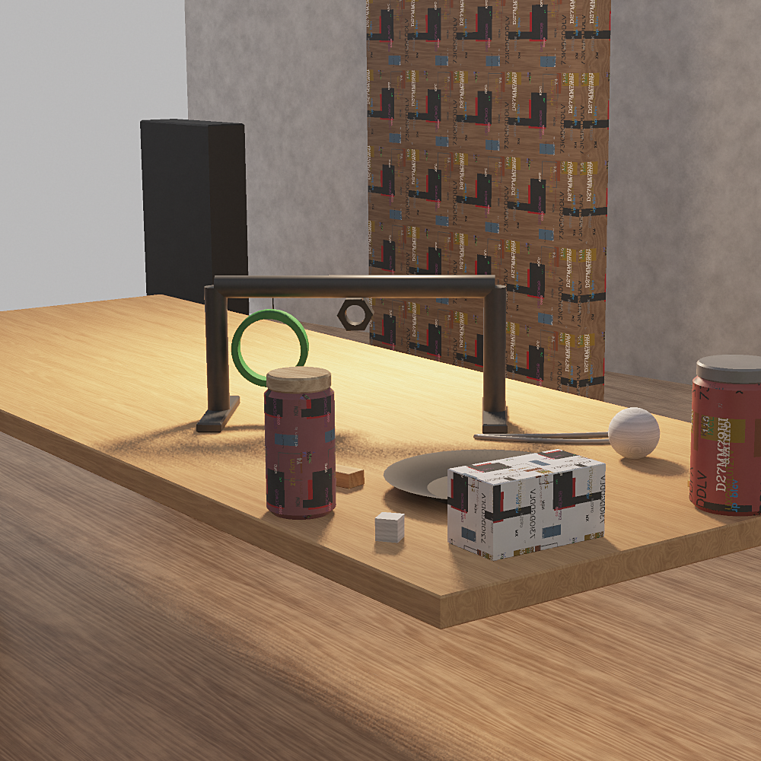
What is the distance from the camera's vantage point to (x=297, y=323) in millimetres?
2032

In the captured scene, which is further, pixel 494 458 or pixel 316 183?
pixel 316 183

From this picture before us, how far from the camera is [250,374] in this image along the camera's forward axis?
203.9 cm

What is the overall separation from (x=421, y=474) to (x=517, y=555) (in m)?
0.269

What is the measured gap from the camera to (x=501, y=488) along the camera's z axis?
4.892 ft

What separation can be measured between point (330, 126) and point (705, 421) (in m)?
4.957

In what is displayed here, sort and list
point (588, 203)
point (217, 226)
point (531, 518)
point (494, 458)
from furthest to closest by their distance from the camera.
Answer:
point (217, 226) → point (588, 203) → point (494, 458) → point (531, 518)

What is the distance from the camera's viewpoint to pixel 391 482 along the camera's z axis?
1.697 m

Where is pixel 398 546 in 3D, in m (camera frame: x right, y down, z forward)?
(0.016, 0.152, 1.548)

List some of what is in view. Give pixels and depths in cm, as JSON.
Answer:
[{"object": "ball", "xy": [634, 433], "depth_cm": 182.8}, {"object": "box", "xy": [526, 504], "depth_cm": 151.0}]

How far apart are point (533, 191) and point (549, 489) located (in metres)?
2.447

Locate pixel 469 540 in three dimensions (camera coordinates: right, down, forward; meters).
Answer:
(0.081, 0.145, 1.525)

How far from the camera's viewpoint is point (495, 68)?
12.989ft

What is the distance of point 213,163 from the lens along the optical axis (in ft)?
13.458

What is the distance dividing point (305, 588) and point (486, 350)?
1.537 metres

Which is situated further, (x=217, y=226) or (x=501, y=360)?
(x=217, y=226)

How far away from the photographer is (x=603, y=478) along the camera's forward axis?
1.558m

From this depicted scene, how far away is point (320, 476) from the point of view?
162.7 cm
